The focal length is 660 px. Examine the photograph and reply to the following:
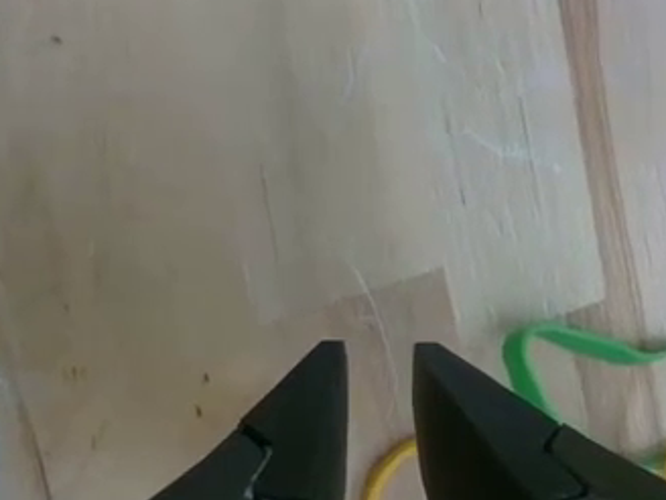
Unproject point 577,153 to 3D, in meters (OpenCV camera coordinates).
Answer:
(0.058, -0.023, 0.158)

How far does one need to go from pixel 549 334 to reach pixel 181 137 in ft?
0.311

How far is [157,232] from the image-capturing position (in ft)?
0.401

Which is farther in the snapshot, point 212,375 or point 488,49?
point 488,49

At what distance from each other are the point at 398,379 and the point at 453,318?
18 millimetres

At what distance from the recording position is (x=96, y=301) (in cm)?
11.8

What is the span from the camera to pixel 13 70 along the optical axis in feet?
0.368

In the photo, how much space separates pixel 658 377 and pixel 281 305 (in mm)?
105

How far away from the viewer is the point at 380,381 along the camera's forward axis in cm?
14.0

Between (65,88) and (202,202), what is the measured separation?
1.21 inches

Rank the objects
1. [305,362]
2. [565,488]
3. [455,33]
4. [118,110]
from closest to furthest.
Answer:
1. [565,488]
2. [305,362]
3. [118,110]
4. [455,33]

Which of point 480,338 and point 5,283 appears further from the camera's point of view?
point 480,338

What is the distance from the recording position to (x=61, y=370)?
0.117m

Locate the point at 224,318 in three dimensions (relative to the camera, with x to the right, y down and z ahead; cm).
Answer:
(-2.1, 1.3, 12.7)

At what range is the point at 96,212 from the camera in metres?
0.118

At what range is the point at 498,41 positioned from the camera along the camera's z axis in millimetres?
148

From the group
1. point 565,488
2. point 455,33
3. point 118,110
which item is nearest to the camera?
point 565,488

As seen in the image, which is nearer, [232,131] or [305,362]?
[305,362]

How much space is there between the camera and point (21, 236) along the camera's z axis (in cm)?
11.4

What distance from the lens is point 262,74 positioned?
0.129 m

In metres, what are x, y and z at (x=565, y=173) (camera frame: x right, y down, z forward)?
(0.055, -0.018, 0.157)

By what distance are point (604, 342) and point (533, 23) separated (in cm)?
7.8
